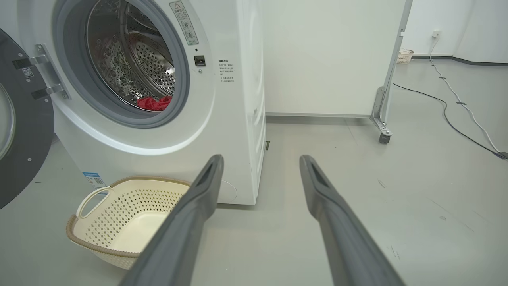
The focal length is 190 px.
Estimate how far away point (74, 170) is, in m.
0.849
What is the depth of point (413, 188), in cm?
65.3
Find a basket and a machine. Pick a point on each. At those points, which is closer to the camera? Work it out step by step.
Basket: at (113, 230), depth ≈ 54.4 cm
Machine: at (147, 64), depth ≈ 74.4 cm
Compare the depths: 54.4 < 74.4
Closer: basket
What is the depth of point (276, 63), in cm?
91.1
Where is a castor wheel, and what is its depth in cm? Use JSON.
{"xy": [383, 138], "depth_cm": 87.1}
